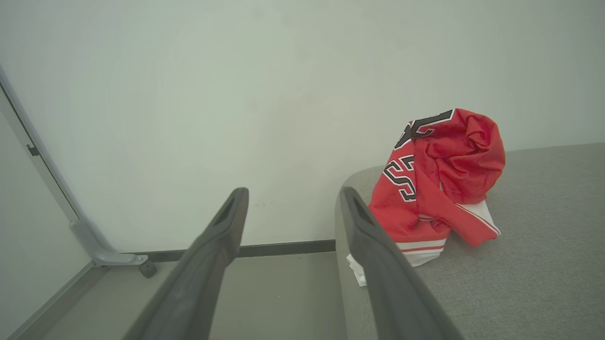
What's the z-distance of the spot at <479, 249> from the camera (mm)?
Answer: 294 mm
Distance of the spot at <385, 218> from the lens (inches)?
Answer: 11.7 in
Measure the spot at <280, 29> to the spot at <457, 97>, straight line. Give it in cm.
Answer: 45.9 cm
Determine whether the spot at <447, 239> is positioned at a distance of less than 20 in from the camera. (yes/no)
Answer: yes
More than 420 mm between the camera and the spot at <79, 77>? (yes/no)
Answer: yes
